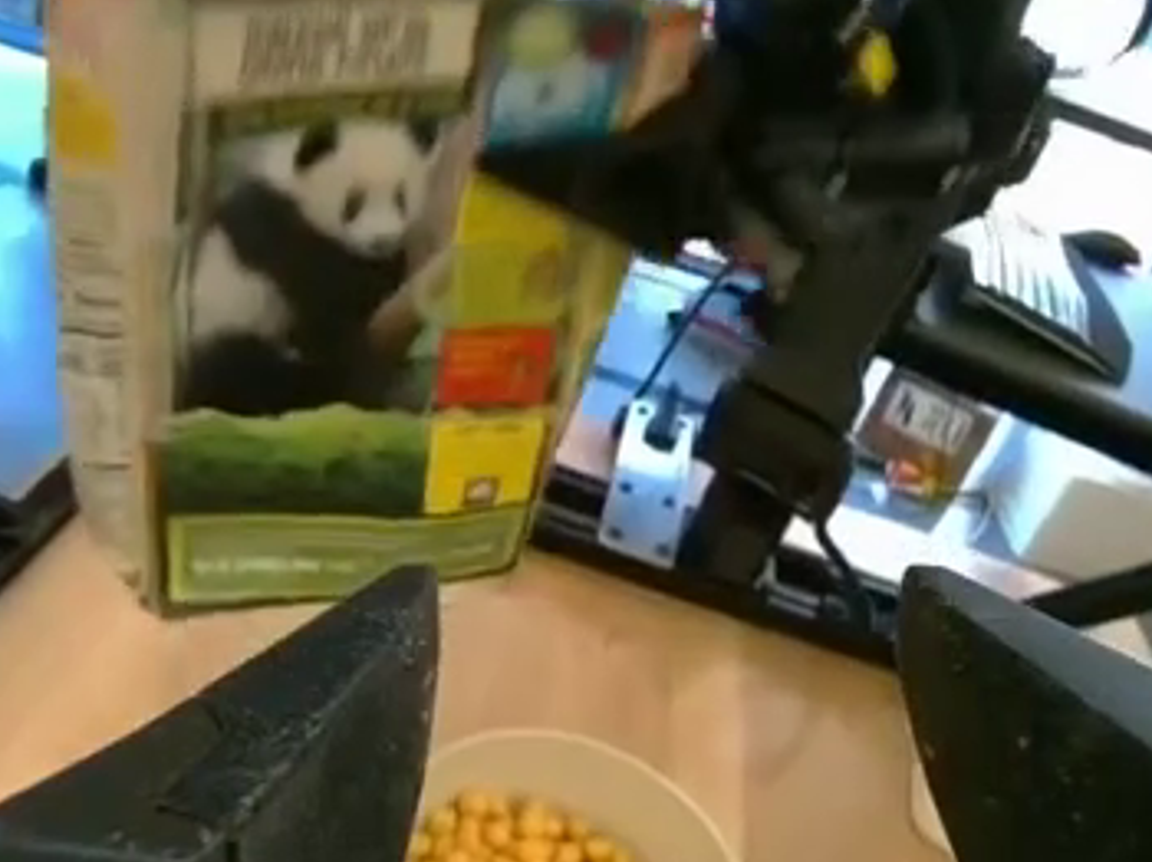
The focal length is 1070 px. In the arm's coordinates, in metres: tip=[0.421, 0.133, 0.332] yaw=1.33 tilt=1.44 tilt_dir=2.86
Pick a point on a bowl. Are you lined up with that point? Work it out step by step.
Bowl: pixel (538, 764)
Spot straight below the gripper: below the picture
Gap right in the picture: about 0.058 m
Gap up in the picture: about 0.241 m
Picture right, in the arm's axes = (cos(yaw), sin(yaw)) = (cos(1.33), sin(1.33)) = (0.238, 0.971)
Picture up, in the arm's axes = (-sin(yaw), cos(yaw)) = (-0.971, 0.238)
Move = gap right * picture right + gap up * picture up = 0.058 * (0.238, 0.971) + 0.241 * (-0.971, 0.238) = (-0.220, 0.114) m
New position = tip + move = (0.421, 0.133) + (-0.220, 0.114) = (0.201, 0.247) m
Length of the move = sqrt((-0.220)^2 + 0.114^2) = 0.248 m
Lined up (within 0.02 m)? 0.248 >= 0.02, so no
